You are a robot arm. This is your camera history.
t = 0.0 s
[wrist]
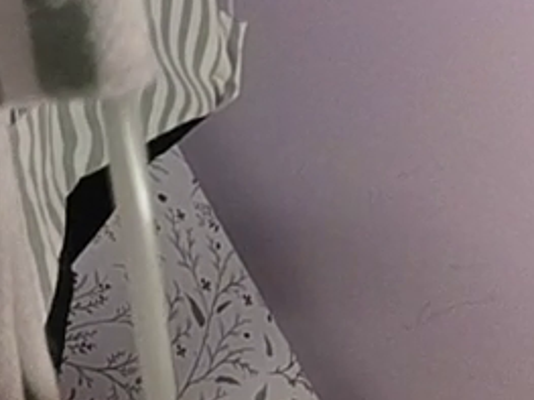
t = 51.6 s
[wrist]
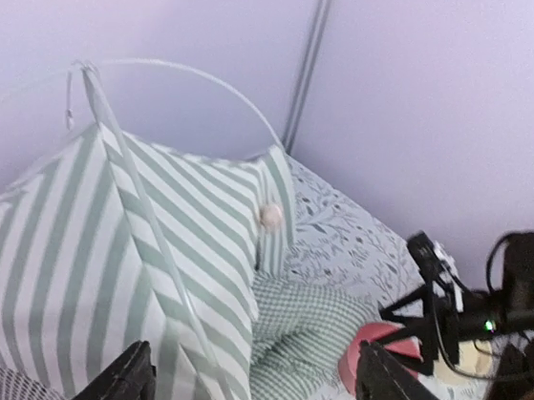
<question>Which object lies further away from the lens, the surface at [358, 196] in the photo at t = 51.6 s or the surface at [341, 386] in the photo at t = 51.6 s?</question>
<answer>The surface at [358, 196] in the photo at t = 51.6 s.</answer>
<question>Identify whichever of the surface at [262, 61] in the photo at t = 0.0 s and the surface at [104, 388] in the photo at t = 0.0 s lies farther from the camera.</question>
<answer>The surface at [262, 61] in the photo at t = 0.0 s.</answer>
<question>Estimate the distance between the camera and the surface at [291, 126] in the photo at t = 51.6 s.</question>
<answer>34.6 in.</answer>
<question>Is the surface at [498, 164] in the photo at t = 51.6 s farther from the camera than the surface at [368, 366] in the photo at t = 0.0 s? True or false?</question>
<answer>False.</answer>
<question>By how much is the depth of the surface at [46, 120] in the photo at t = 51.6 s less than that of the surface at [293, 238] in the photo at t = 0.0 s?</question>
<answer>14.2 in.</answer>
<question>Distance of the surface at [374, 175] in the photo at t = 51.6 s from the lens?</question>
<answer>29.9 in.</answer>
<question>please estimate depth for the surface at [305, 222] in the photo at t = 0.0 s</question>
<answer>29.9 in.</answer>
